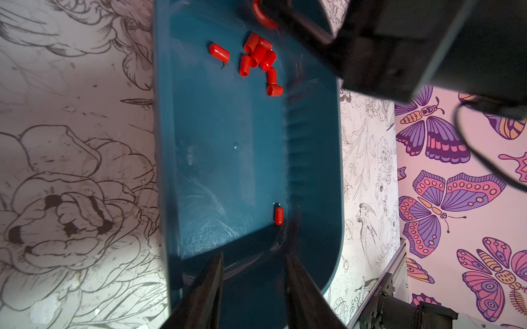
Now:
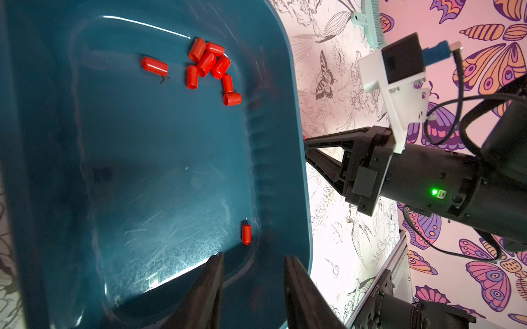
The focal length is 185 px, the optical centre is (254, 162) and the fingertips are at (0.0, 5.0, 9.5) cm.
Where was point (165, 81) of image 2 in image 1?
[224, 67]
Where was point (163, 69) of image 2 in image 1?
[226, 56]
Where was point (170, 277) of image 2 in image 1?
[218, 243]
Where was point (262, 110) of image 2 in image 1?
[299, 103]
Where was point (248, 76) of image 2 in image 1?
[289, 71]
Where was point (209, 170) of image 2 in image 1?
[251, 152]
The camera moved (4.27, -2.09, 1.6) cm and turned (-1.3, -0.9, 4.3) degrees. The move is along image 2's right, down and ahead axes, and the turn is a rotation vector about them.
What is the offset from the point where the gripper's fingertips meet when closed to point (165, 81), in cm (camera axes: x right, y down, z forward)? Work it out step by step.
In image 1: (224, 67)
Lens distortion: small
Without the rotation = (224, 67) rotated by (1.3, 0.9, -4.3) degrees = (219, 64)
Parallax in x = 219 - 165 = 54 px
Pixels from centre = 219 - 254 = -35 px
Depth = (focal length * move right - pixels from centre * move ahead) / parallax = (185 * 4.27 - (-35) * 1.6) / 54 = (789.95 - (-56)) / 54 = 845.95 / 54 = 15.7 cm
Right of the camera ≈ -7.5 cm
Down from the camera ≈ -6.4 cm
Offset = (right, down, depth) - fingertips = (-7.5, -6.4, 15.7) - (0.0, 5.0, 9.5) = (-7.5, -11.4, 6.2) cm
Between the fingers? no
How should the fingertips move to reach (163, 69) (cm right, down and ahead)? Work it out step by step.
In image 1: (226, 56)
Lens distortion: small
Without the rotation = (226, 56) rotated by (1.3, 0.9, -4.3) degrees = (221, 53)
Parallax in x = 221 - 163 = 58 px
Pixels from centre = 221 - 254 = -33 px
Depth = (focal length * move right - pixels from centre * move ahead) / parallax = (185 * 4.27 - (-33) * 1.6) / 58 = (789.95 - (-52.8)) / 58 = 842.75 / 58 = 14.5 cm
Right of the camera ≈ -7.1 cm
Down from the camera ≈ -6.8 cm
Offset = (right, down, depth) - fingertips = (-7.1, -6.8, 14.5) - (0.0, 5.0, 9.5) = (-7.1, -11.8, 5.0) cm
Between the fingers? no
